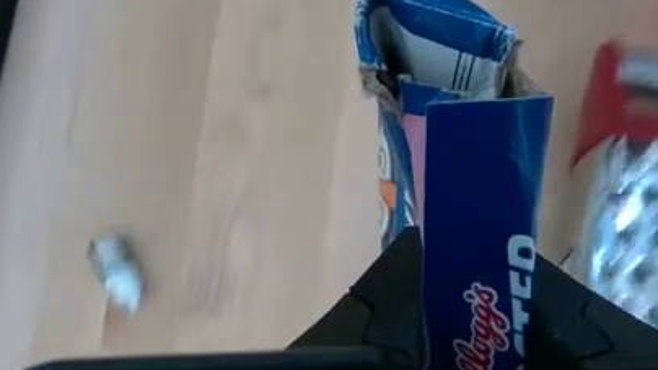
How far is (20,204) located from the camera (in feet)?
1.294

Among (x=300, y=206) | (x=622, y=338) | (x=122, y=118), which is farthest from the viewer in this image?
(x=122, y=118)

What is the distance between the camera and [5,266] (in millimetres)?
389

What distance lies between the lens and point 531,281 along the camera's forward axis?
0.245ft

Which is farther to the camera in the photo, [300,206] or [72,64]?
[72,64]

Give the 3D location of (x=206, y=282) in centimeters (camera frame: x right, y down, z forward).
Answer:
(-7.6, 6.2, 35.4)

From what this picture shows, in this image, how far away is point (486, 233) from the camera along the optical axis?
6.8 cm

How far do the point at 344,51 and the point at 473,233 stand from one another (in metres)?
0.301

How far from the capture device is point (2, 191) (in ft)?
1.309

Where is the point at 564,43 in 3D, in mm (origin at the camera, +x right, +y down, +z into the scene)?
(152, -91, 318)

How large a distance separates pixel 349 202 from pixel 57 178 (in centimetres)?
20.5

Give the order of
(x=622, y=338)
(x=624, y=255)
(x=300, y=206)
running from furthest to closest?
1. (x=300, y=206)
2. (x=624, y=255)
3. (x=622, y=338)

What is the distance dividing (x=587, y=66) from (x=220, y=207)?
0.254m

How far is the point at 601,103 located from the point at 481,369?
0.720 ft

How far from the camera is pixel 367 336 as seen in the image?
0.211ft

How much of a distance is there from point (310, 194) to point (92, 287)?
0.156 metres

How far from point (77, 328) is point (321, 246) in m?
0.167

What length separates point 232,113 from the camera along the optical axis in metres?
0.367

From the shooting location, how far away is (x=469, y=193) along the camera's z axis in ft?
0.222

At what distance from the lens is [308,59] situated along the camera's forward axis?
14.13 inches

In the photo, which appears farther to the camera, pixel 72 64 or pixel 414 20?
pixel 72 64

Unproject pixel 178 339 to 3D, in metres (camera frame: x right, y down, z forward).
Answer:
(-0.092, 0.096, 0.352)

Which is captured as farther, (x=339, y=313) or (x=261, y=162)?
(x=261, y=162)
